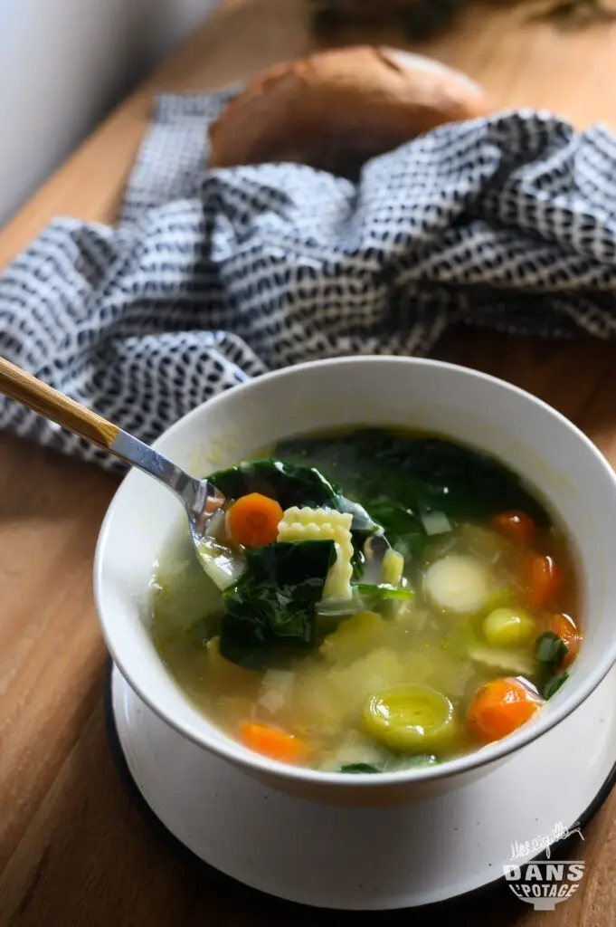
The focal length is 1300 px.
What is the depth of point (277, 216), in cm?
67.5
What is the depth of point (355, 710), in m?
0.50
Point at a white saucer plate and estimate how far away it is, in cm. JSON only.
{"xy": [366, 835], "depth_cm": 47.2}
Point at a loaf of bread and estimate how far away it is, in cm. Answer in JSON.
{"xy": [339, 109], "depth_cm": 72.7}
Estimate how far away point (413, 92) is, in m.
0.72
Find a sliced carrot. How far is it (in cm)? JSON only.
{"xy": [500, 708], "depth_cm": 48.2}
